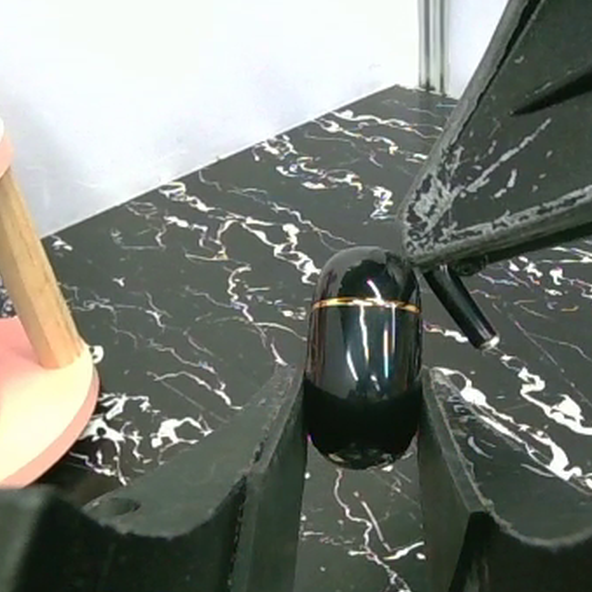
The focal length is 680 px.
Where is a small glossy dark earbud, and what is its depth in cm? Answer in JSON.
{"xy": [364, 320], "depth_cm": 12.4}
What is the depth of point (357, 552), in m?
0.362
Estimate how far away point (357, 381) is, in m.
0.122
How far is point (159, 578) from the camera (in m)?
0.047
